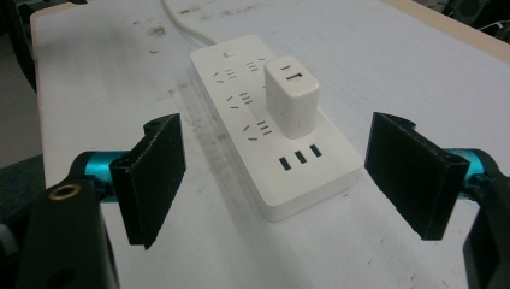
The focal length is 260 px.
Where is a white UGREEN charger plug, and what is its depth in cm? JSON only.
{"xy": [292, 87], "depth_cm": 18.5}
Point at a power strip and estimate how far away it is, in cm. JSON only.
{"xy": [298, 170], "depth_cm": 20.1}
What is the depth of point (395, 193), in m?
0.095
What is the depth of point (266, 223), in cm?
20.7
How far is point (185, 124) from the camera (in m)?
0.276
